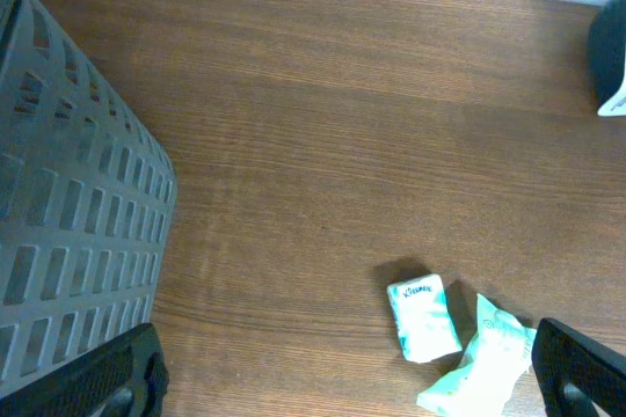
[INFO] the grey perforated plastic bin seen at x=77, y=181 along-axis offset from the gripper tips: 128 mm
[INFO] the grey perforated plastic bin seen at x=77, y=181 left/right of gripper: Left
